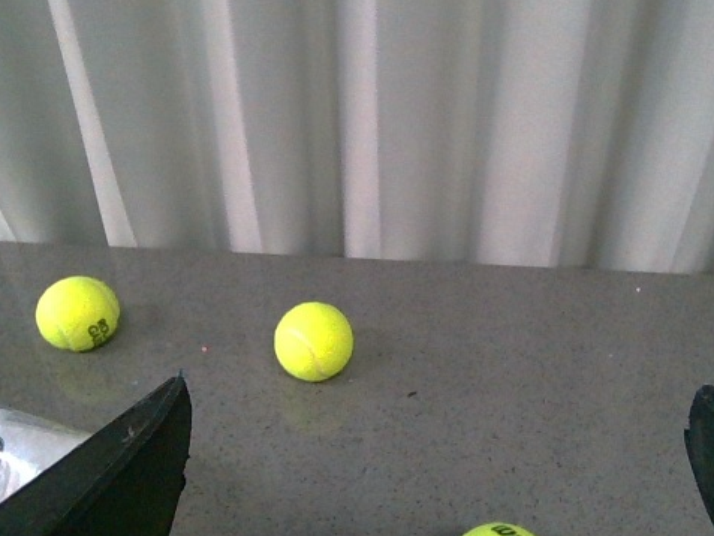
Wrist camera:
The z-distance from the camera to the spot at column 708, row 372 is 53 centimeters.
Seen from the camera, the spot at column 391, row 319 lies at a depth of 60 centimeters.
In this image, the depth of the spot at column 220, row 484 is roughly 43 centimeters.
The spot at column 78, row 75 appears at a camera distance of 61 centimeters.
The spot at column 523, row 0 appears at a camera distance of 55 centimeters.
